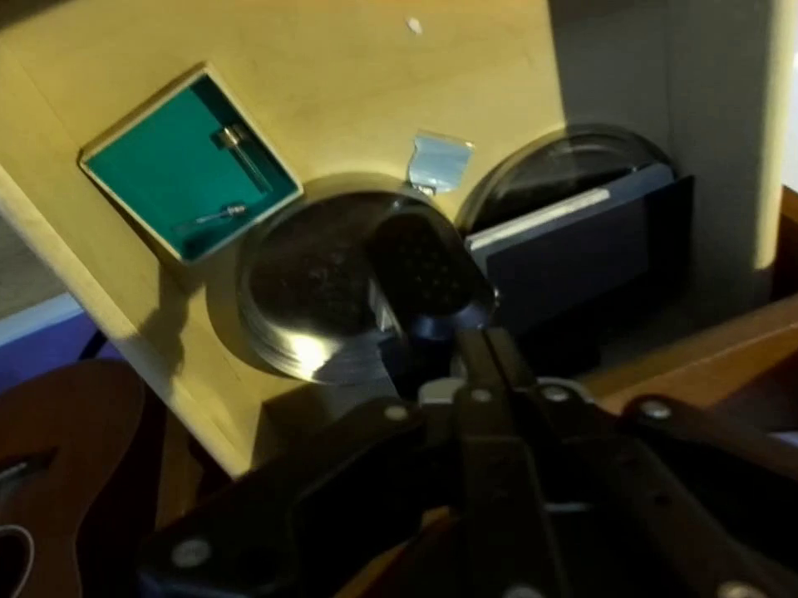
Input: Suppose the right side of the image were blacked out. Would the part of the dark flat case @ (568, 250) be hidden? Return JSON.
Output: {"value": "yes"}
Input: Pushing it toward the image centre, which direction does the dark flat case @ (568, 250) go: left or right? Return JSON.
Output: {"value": "left"}
